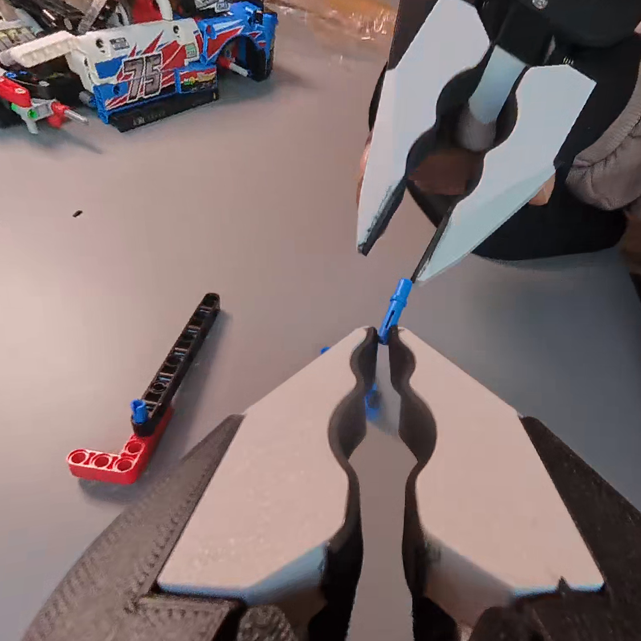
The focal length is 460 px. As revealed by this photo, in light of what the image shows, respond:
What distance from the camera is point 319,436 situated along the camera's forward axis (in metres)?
0.089

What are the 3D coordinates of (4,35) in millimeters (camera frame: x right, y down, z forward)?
(-192, -172, 345)

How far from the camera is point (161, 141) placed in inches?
14.03

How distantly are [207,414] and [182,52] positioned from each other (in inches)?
11.68

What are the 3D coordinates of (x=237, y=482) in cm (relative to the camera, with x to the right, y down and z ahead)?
(-1.4, 2.9, 8.0)

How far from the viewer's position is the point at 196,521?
0.073m

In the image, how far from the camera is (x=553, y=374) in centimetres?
25.1

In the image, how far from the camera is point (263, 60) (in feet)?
1.454

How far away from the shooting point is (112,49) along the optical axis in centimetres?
34.0

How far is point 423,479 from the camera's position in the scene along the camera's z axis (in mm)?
76

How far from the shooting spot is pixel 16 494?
0.173 meters

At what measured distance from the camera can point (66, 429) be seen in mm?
193

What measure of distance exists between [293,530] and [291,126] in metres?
0.387

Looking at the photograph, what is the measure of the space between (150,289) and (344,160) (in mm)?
201

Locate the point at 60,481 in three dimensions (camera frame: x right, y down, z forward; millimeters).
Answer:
(-93, 61, 178)
